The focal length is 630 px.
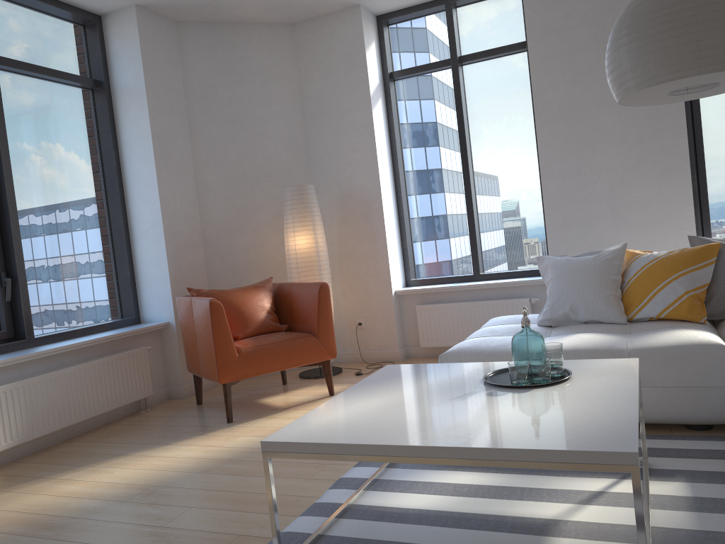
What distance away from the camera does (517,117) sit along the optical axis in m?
5.22

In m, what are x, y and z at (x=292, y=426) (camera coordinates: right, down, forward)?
(-0.23, 0.51, 2.10)

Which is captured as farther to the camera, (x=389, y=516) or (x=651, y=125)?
(x=651, y=125)

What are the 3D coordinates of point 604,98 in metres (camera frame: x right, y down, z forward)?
(1.74, -1.25, 4.52)

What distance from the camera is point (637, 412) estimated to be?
6.00ft

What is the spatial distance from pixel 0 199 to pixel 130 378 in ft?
4.75

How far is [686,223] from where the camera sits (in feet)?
14.4

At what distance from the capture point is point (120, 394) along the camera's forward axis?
4.31 metres

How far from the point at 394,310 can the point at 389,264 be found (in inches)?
15.4

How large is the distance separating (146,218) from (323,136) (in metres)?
1.64

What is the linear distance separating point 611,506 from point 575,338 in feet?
3.59

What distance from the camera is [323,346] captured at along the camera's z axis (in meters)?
4.30

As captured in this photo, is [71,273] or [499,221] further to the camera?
[499,221]

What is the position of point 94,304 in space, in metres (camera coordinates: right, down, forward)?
(-2.01, 0.24, 4.70)

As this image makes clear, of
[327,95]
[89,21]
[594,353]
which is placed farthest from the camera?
[327,95]

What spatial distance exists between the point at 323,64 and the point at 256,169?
1.07 metres

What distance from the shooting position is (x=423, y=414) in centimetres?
206

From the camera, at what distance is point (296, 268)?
4.99m

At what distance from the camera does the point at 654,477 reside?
7.88 feet

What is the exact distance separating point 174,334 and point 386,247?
6.05ft

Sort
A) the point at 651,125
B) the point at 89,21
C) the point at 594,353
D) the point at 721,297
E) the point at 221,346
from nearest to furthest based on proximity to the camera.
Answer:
the point at 594,353
the point at 721,297
the point at 221,346
the point at 651,125
the point at 89,21

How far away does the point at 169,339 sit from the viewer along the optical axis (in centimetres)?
485

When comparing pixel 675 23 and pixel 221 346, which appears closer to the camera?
pixel 675 23
